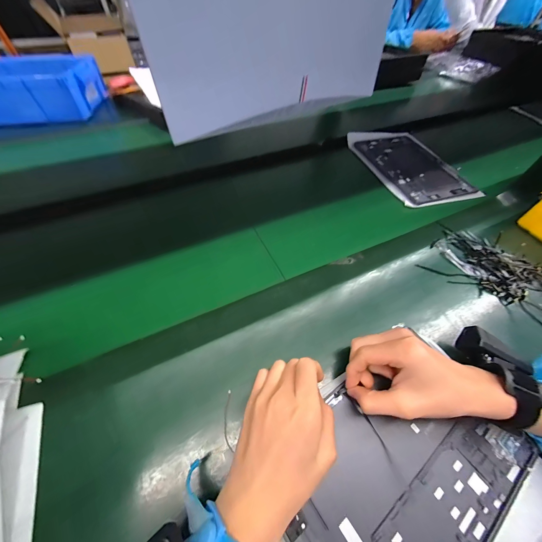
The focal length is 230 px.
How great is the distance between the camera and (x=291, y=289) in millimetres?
339

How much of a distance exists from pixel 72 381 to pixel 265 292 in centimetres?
24.6

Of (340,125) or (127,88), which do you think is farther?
(340,125)

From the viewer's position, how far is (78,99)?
61.0 cm

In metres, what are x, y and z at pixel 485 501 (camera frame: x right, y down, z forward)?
(0.205, 0.221, 0.223)

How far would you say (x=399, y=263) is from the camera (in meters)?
0.378

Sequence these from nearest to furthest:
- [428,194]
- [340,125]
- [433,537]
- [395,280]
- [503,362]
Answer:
[433,537]
[503,362]
[395,280]
[428,194]
[340,125]

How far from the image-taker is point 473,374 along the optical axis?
23.8 cm

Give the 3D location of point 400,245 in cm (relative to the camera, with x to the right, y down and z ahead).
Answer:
(23.9, -4.8, 42.8)

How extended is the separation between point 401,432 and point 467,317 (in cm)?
19.6

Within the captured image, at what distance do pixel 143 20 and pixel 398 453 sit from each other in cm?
73.7

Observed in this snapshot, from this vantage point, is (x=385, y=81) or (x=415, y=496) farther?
(x=385, y=81)

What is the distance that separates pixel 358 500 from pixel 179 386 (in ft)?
0.702

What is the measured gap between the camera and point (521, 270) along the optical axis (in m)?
0.372

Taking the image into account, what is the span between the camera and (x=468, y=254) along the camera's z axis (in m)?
0.396

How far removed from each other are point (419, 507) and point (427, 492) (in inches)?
0.58

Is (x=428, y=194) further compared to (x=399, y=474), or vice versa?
(x=428, y=194)

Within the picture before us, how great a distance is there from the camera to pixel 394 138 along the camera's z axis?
63.1cm

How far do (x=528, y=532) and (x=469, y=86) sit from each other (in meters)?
1.304

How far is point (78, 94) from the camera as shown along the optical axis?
61.0 cm

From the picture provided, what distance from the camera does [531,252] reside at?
1.363 feet

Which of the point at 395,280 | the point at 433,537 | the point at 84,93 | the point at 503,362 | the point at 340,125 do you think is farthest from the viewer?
the point at 340,125

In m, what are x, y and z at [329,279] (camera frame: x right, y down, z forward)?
(0.090, 0.013, 0.355)
